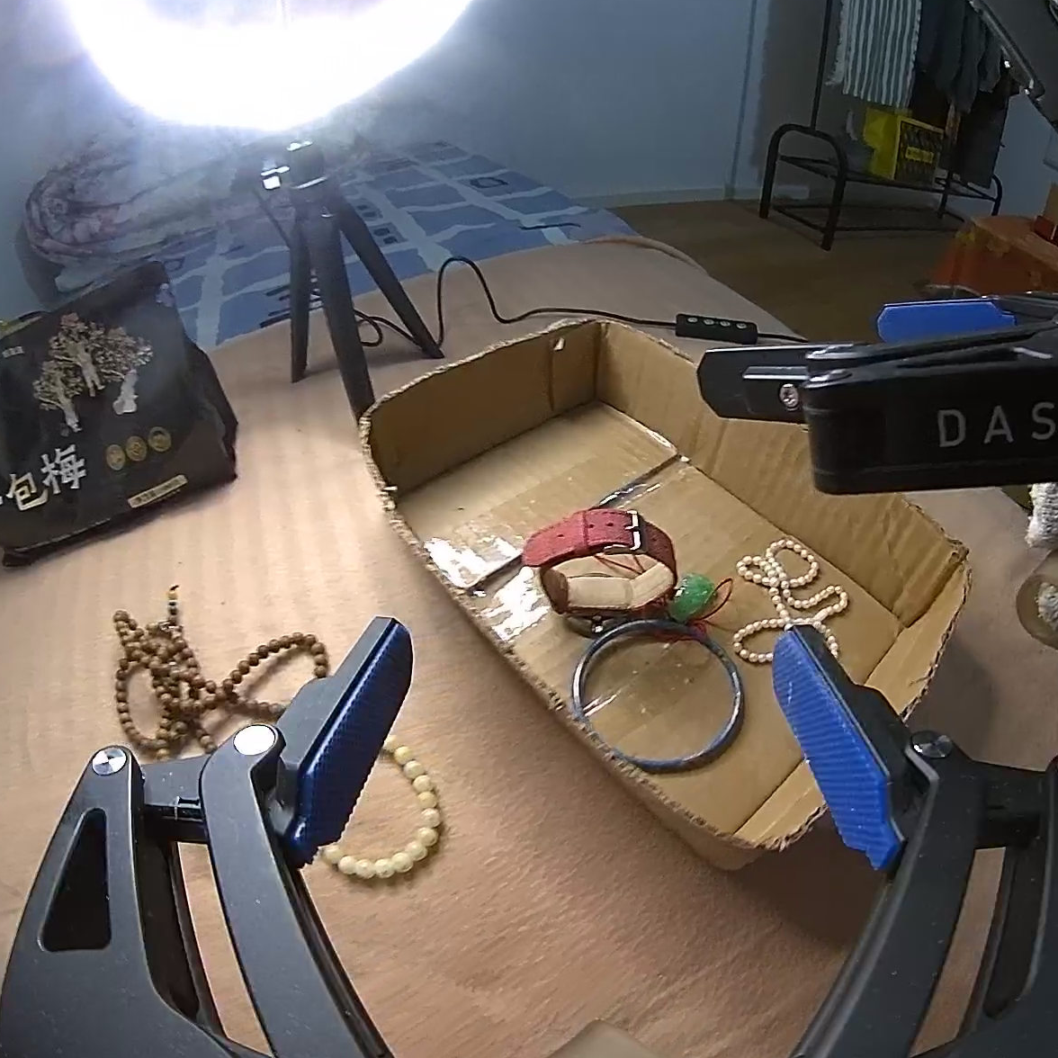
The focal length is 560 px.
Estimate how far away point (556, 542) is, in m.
0.221
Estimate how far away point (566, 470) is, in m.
0.319
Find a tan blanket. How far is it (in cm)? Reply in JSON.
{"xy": [557, 911], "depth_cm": 16.0}
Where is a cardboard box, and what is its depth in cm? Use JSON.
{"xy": [551, 424], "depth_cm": 35.0}
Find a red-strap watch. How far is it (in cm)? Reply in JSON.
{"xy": [596, 529], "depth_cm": 21.7}
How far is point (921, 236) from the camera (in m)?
1.922
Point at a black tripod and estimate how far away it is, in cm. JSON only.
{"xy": [327, 220], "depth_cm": 28.5}
